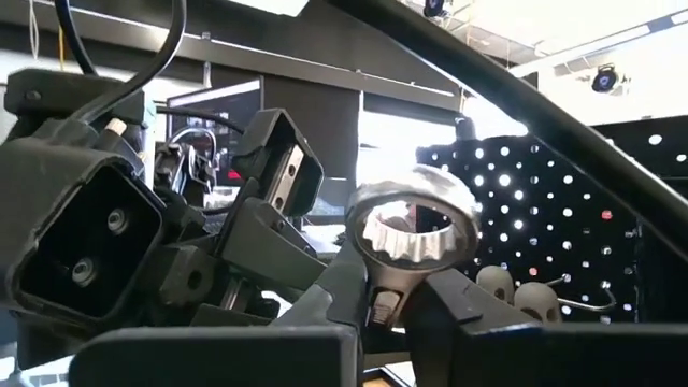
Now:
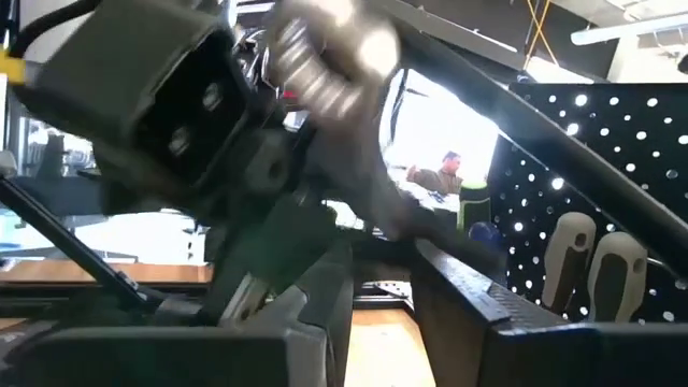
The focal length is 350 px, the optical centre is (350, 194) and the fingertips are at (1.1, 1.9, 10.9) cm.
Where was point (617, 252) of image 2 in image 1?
[531, 305]
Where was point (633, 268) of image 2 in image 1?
[547, 317]
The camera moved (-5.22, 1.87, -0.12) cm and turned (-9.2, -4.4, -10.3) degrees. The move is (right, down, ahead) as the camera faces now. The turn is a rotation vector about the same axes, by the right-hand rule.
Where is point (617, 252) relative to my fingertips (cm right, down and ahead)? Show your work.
Match in image 1: (531, 305)
Lens distortion: small
With the camera's turn undone = (531, 305) rotated by (9.2, 4.4, 10.3) degrees = (539, 281)
Disparity in x = 539 - 617 = -78 px
Pixels from centre = 539 - 350 = 189 px
Depth = (focal length · move right - pixels from centre · move ahead) / disparity = (350 · (-5.22) - 189 · (-0.12)) / (-78) = (-1827 - (-22.68)) / (-78) = -1804.32 / (-78) = 23.1 cm
Right of the camera ≈ 17.9 cm
Down from the camera ≈ 3.9 cm
From the fingertips = (right, down, depth) - fingertips = (17.9, 3.9, 23.1) - (1.1, 1.9, 10.9) = (16.8, 2.0, 12.2) cm
Is that point where the fingertips would close? no
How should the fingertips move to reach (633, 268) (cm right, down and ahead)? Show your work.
Match in image 1: (547, 317)
Lens distortion: small
With the camera's turn undone = (547, 317) rotated by (9.2, 4.4, 10.3) degrees = (552, 296)
Disparity in x = 552 - 633 = -81 px
Pixels from centre = 552 - 350 = 202 px
Depth = (focal length · move right - pixels from centre · move ahead) / disparity = (350 · (-5.22) - 202 · (-0.12)) / (-81) = (-1827 - (-24.24)) / (-81) = -1802.76 / (-81) = 22.3 cm
Right of the camera ≈ 18.3 cm
Down from the camera ≈ 4.8 cm
From the fingertips = (right, down, depth) - fingertips = (18.3, 4.8, 22.3) - (1.1, 1.9, 10.9) = (17.2, 2.9, 11.4) cm
Is that point where the fingertips would close? no
